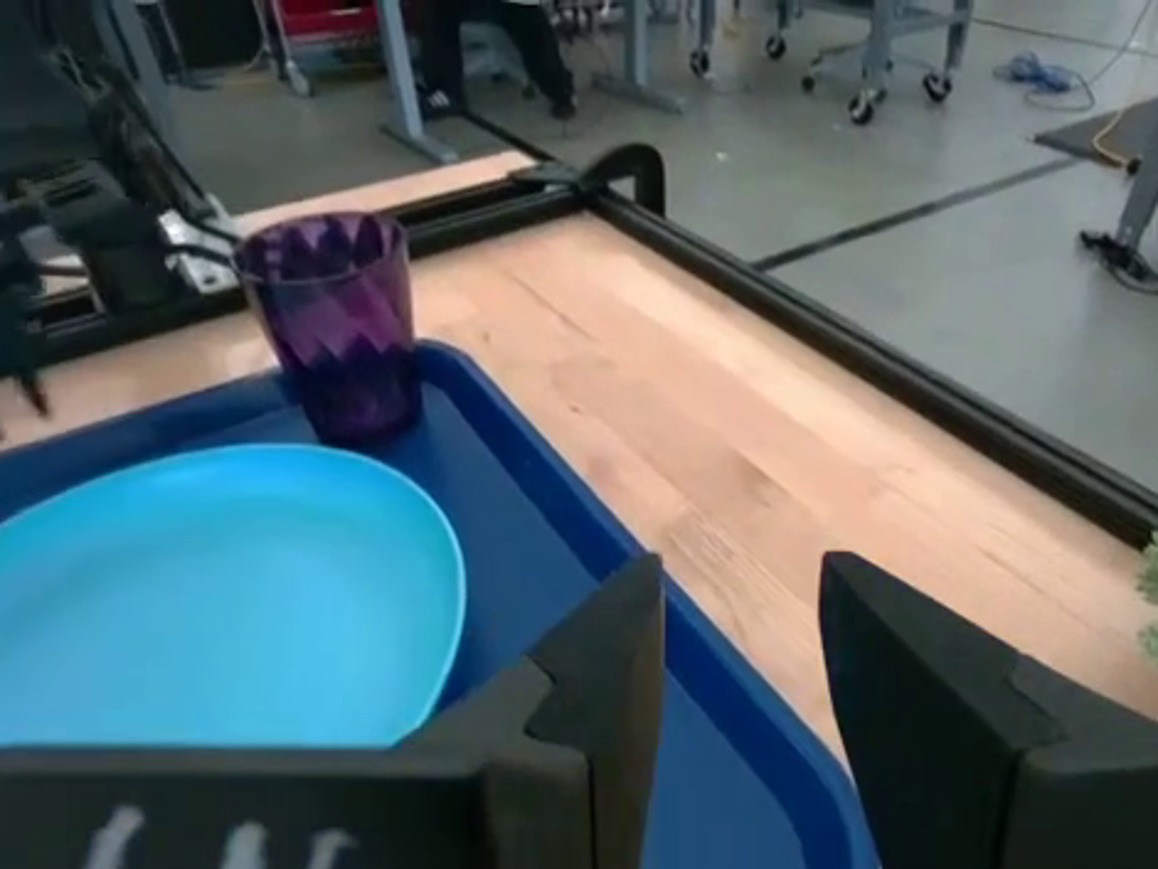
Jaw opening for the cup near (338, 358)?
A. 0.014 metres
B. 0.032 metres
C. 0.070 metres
C
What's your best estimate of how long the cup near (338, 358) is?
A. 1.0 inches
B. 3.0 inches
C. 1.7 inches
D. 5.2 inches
D
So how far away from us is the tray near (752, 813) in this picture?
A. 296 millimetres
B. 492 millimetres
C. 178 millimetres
A
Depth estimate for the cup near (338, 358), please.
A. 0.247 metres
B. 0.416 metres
B
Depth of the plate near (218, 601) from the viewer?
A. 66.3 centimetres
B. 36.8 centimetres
B
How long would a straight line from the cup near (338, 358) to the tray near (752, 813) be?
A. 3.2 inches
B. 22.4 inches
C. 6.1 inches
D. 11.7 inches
D
